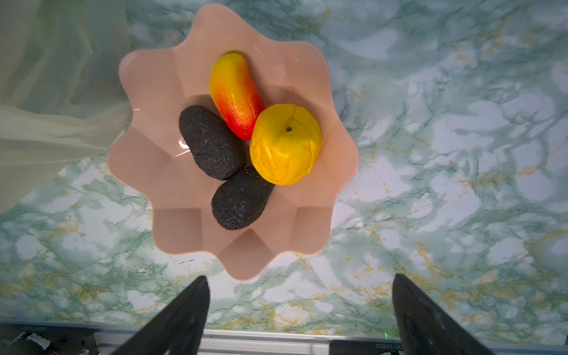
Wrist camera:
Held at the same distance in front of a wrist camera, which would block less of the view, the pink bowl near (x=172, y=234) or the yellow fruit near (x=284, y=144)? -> the yellow fruit
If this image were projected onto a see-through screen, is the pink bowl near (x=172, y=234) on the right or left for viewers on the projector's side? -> left
